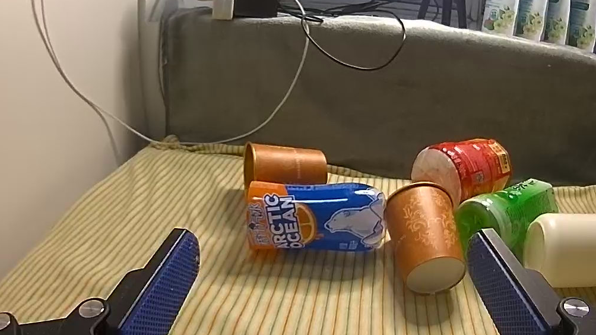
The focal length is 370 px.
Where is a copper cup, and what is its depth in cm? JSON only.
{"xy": [427, 249], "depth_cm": 27.0}
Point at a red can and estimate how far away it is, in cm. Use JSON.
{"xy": [476, 166], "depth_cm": 35.9}
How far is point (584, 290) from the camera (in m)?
0.263
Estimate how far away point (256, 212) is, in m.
0.301
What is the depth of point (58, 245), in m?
0.285
